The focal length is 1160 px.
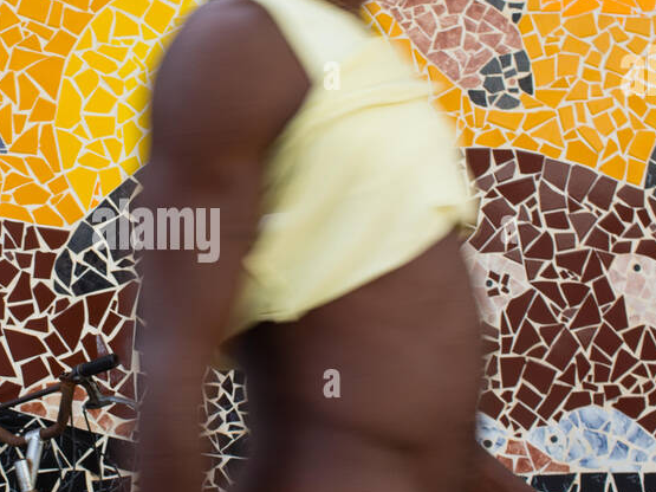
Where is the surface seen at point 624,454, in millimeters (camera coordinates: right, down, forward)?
(994, 710, 4116)

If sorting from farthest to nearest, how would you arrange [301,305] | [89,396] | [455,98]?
[455,98] > [89,396] > [301,305]

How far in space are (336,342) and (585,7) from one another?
322cm

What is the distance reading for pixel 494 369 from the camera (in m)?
4.07

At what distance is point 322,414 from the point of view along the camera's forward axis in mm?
1302

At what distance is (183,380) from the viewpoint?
1.16 m

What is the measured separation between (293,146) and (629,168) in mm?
3151

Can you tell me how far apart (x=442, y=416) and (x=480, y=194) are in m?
2.80

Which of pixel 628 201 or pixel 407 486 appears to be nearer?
pixel 407 486

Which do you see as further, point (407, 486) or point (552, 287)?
point (552, 287)

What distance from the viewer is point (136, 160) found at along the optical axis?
12.9ft

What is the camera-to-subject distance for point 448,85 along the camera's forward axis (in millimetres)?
4138

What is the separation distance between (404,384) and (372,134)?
0.28 m

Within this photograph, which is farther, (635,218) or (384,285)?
(635,218)

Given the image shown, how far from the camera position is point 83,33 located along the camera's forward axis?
12.8ft

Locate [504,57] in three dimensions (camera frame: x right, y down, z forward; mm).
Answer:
(597, -648, 4177)

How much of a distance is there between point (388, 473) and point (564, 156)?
9.92 feet

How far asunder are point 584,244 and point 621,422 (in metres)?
0.62

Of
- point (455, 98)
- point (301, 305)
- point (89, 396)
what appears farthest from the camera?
point (455, 98)

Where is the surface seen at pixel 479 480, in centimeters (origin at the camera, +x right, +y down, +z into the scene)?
(22, 34, 173)

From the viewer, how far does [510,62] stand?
418 centimetres

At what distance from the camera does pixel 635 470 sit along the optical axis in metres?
4.12

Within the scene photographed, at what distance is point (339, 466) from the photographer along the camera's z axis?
1285 millimetres
